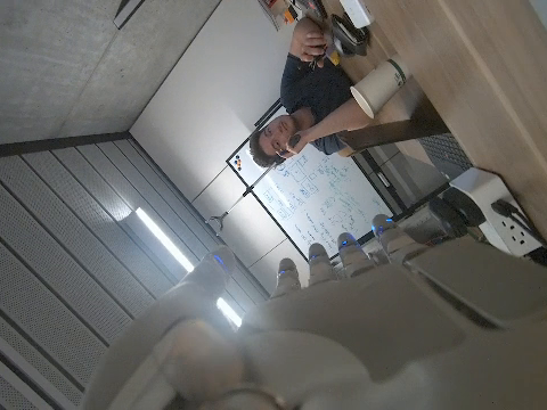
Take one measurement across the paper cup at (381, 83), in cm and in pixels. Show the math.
True size: about 6.6 cm
Endpoints: (372, 72), (391, 96)
Apparent size = sqrt((391 - 372)^2 + (96 - 72)^2) = 31 px
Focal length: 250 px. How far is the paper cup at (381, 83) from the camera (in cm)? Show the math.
Distance from the camera = focal length * true size / apparent size = 250 * 6.6 / 31 = 53.2 cm
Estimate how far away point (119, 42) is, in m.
1.503
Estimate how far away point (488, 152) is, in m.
0.371
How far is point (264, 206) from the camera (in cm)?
225.6
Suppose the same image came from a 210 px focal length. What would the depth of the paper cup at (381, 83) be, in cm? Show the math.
Distance from the camera = focal length * true size / apparent size = 210 * 6.6 / 31 = 44.7 cm
